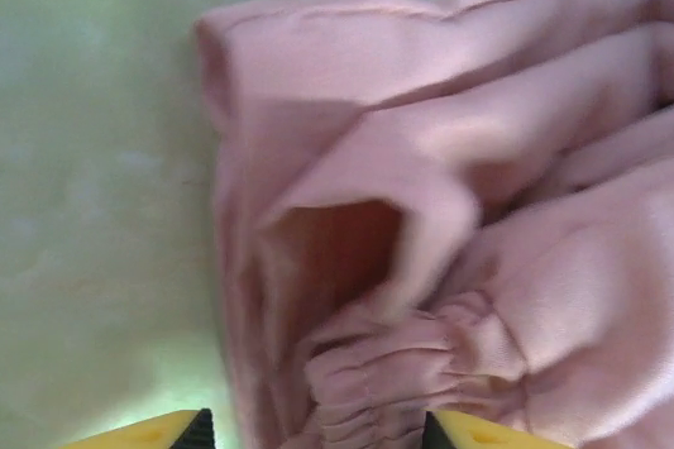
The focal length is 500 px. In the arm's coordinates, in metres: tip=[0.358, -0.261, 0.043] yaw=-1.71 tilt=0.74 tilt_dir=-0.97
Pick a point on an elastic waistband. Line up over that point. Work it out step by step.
Elastic waistband: pixel (379, 388)
Spot straight below the gripper: (316, 404)
Gap right in the image ≈ 0.010 m
Gap up in the image ≈ 0.002 m
Image right, in the arm's axes = (cos(yaw), sin(yaw)) = (cos(-1.71), sin(-1.71)) = (-0.139, -0.990)
Image up, in the arm's axes = (-sin(yaw), cos(yaw)) = (0.990, -0.139)
Move = gap right × image right + gap up × image up = 0.010 × (-0.139, -0.990) + 0.002 × (0.990, -0.139) = (0.001, -0.010) m
Target = tip + move = (0.358, -0.261) + (0.001, -0.010) = (0.359, -0.271) m
Length of the move = √(0.001² + (-0.010)²) = 0.010 m
Already lined up (within 0.02 m)? 0.010 < 0.02, so yes
